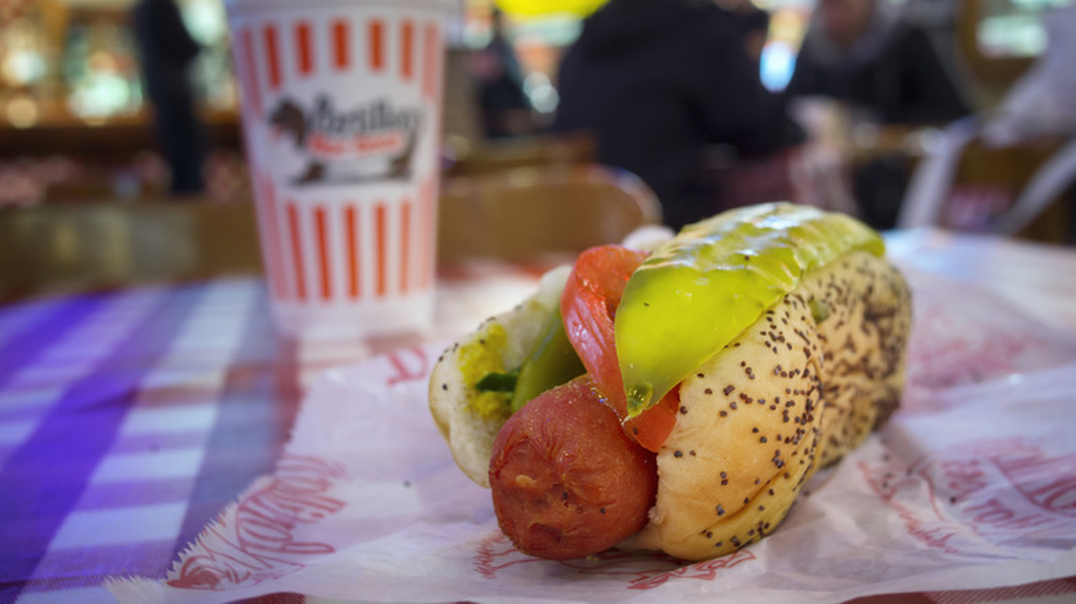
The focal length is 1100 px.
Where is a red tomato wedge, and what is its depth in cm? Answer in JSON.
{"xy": [600, 341], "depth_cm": 18.2}
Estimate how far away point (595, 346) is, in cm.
18.3
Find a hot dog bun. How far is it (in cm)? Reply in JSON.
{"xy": [729, 404], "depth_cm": 18.2}
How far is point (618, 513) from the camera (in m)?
0.178
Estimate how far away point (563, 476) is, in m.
0.175
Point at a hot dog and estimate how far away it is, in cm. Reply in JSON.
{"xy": [679, 382], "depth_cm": 18.1}
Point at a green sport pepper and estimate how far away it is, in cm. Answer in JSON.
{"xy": [720, 288], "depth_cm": 18.4}
